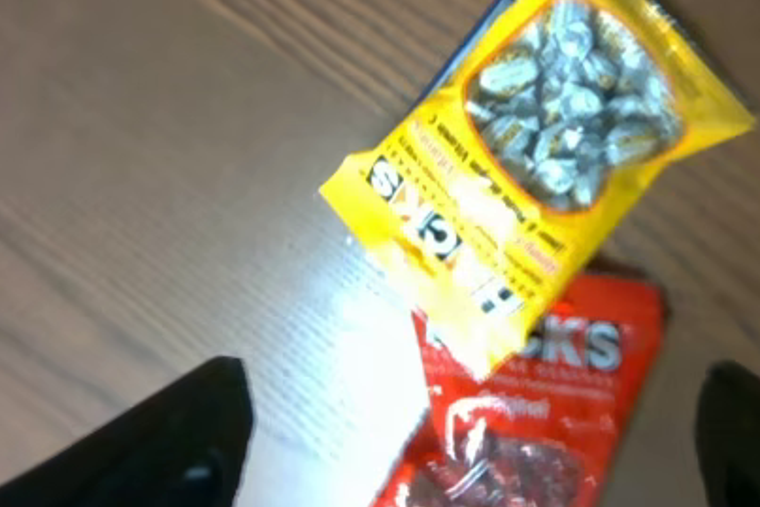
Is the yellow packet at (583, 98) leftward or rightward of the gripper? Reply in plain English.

Right, judging by the image.

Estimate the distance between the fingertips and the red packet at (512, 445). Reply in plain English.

19.4 cm in a straight line.

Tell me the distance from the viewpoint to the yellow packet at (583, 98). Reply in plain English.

It's 24.8 cm away.

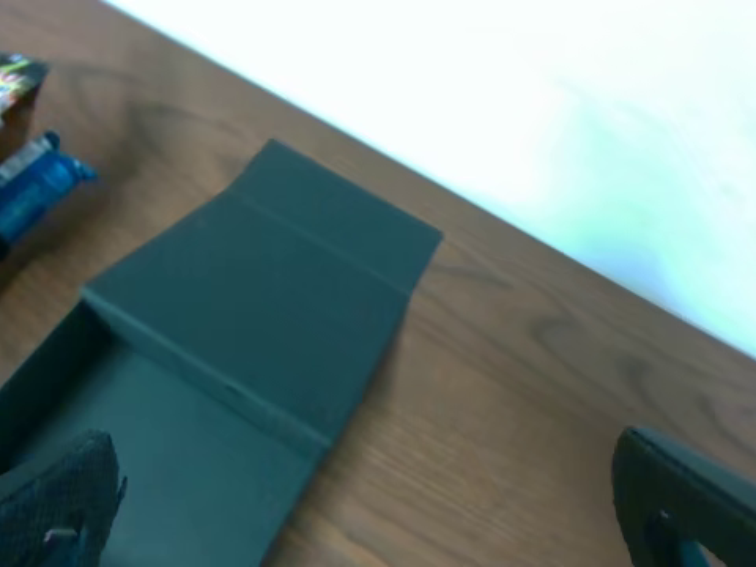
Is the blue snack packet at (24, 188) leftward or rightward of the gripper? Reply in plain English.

Left, judging by the image.

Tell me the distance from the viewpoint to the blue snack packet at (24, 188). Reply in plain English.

It's 41.3 cm away.

